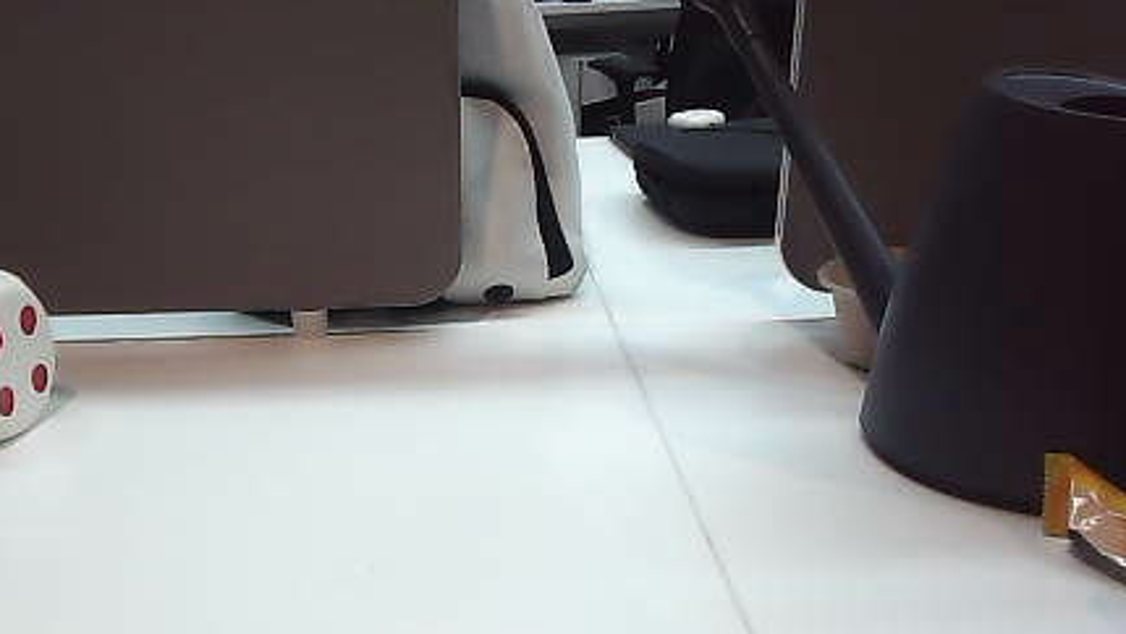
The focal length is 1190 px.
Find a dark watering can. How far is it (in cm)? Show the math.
Position in the image: (1046, 310)
Opposite edges: (862, 414), (1001, 72)
Size in pixels = √((1001 - 862)² + (414 - 72)²) = 369 px
Real size ≈ 16.6 cm
Depth = focal length × real size / size in pixels = 1190 × 16.6 / 369 = 53.5 cm
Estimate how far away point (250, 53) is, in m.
0.700
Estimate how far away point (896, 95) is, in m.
0.691
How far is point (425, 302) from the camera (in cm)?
76.8
